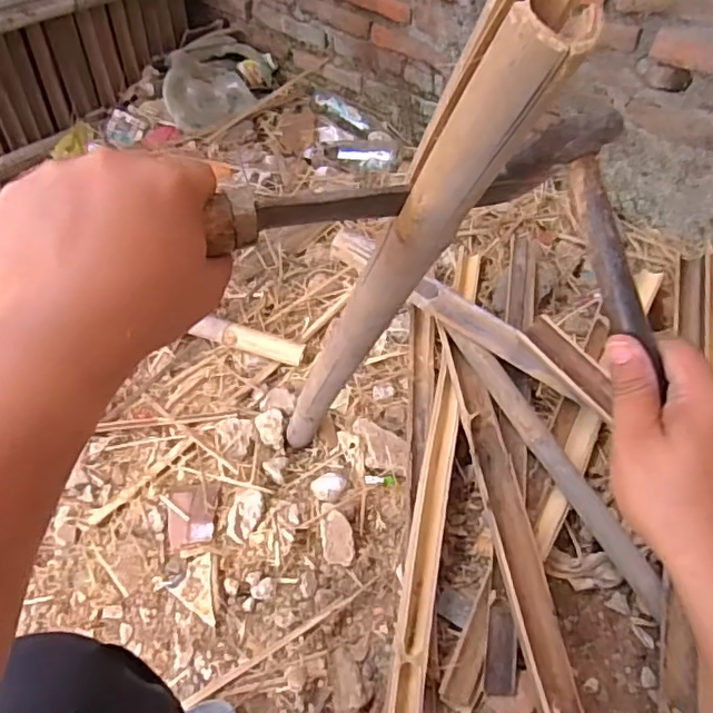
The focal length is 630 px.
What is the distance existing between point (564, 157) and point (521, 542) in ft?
2.01

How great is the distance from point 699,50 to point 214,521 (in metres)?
1.19

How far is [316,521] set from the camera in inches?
35.31

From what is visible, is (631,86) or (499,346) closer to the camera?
(499,346)

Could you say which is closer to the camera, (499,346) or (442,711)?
(442,711)

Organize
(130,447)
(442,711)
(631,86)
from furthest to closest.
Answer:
(631,86) → (130,447) → (442,711)

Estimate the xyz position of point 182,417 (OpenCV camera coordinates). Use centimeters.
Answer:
(-27.0, 9.5, 99.9)

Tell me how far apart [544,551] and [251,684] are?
16.39 inches

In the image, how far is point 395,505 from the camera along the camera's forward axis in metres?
0.91

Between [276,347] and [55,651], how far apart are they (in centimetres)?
67.9

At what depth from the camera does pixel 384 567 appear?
2.913ft

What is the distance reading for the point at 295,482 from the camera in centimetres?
94.9

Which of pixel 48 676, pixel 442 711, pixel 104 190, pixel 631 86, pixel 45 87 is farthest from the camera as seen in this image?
pixel 45 87

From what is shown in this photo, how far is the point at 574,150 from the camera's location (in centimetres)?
34.6

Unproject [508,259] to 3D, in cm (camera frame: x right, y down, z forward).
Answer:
(28.6, -18.2, 116.1)

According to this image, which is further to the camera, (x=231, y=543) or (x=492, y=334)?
(x=492, y=334)

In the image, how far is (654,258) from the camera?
1.26 metres

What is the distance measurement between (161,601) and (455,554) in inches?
15.52

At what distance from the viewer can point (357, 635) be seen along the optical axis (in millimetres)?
825

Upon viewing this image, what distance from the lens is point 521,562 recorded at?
0.82 metres

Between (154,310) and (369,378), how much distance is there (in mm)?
782

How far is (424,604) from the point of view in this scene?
81.0 cm

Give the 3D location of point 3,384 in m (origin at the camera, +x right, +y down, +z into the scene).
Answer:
(-0.127, 0.010, 0.233)
